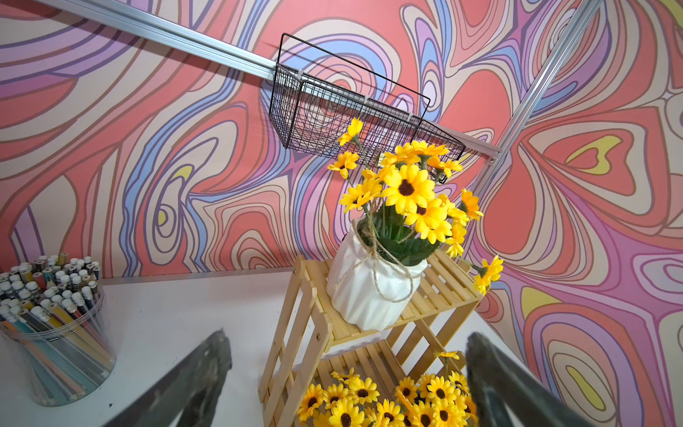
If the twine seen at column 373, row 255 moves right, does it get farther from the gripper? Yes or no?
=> yes
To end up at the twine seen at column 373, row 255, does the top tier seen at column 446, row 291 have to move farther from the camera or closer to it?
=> closer
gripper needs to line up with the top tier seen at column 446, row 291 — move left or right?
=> right
